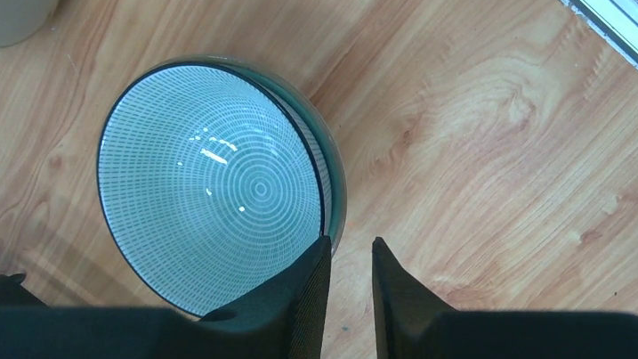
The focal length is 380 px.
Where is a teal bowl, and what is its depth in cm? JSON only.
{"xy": [221, 178], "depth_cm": 20.4}
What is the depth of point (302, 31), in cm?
21.1
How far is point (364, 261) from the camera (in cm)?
24.1
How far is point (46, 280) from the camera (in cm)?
27.6
